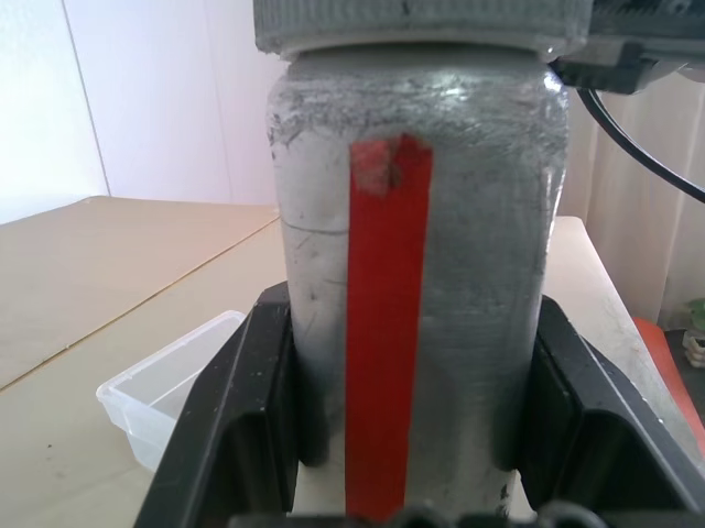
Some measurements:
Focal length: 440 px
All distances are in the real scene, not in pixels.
> What distance is there between point column 164, row 353 and point column 297, row 453? No need to be exact. Say it as you would aloud.
Seventeen centimetres
> Please report the distance between the lens and point column 164, row 353. No need to be exact. Say it as you would aloud.
Twenty-two centimetres
> For the log: distance between point column 488, row 114 and point column 313, row 494? No need to be exact. Say it as you would aloud.
Seven centimetres
> how far past point column 370, row 366 is point column 50, row 84, depth-wise
No need to be exact. Say it as you would aloud.
Sixty-six centimetres
